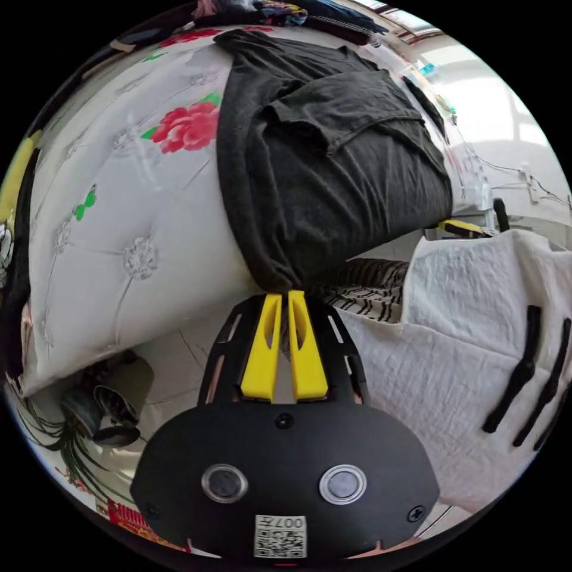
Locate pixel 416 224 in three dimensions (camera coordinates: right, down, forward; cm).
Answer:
(23.2, -11.8, 23.5)

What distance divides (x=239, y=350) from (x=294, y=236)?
4.35 inches

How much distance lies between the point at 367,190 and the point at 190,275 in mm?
214

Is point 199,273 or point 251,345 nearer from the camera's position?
point 251,345

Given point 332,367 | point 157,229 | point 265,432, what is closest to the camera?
point 265,432

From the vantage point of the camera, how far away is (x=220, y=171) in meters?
0.119

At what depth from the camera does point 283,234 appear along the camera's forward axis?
0.142 metres

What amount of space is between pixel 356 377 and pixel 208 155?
200mm

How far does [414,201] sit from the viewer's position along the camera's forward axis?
0.701ft

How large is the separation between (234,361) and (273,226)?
0.366 ft

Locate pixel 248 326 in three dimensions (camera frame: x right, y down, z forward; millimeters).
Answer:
(-22, 19, 89)

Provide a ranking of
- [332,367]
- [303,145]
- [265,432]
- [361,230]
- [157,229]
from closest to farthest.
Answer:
[265,432]
[332,367]
[157,229]
[303,145]
[361,230]

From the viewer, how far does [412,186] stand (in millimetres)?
205

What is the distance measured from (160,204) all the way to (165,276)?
0.063 m

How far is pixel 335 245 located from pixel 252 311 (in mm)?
120

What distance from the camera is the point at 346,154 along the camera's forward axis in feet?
0.503

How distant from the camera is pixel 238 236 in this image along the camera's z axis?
0.134 meters

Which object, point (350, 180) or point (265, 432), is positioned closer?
point (265, 432)

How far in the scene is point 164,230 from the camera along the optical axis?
0.368 ft

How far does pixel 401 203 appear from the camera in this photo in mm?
201

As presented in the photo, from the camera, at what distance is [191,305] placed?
0.137 metres

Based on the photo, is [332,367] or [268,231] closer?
[332,367]

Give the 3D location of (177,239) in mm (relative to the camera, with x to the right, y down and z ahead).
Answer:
(-91, -42, 118)
